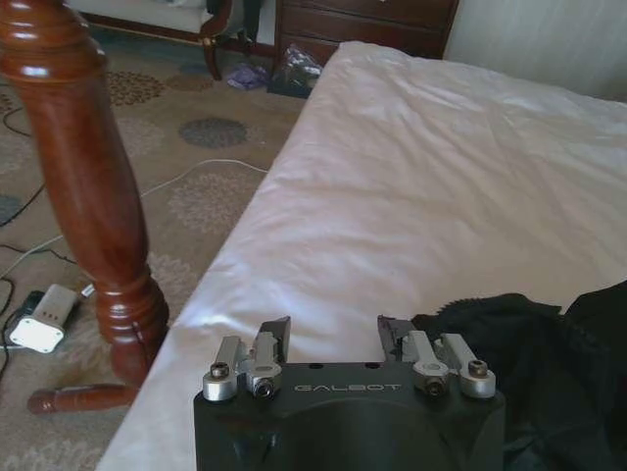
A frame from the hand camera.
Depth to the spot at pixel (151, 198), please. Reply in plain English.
In this image, the depth of the spot at pixel (151, 198) is roughly 1.56 m.
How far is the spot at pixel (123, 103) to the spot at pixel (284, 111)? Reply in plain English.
Straight-line distance, the spot at pixel (123, 103) to the spot at pixel (284, 111): 0.93 m.
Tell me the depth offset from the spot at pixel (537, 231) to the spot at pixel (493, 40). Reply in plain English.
With the spot at pixel (537, 231) set to zero depth, the spot at pixel (493, 40) sits at 2.32 m.
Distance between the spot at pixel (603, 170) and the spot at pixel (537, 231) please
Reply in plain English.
A straight line from the spot at pixel (603, 170) to the spot at pixel (537, 231) would be 0.38 m long.
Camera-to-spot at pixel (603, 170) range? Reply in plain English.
The image puts the spot at pixel (603, 170) at a depth of 0.81 m.
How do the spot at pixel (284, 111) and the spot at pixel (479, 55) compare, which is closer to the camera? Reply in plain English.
Depth-wise, of the spot at pixel (284, 111) and the spot at pixel (479, 55), the nearer is the spot at pixel (284, 111).
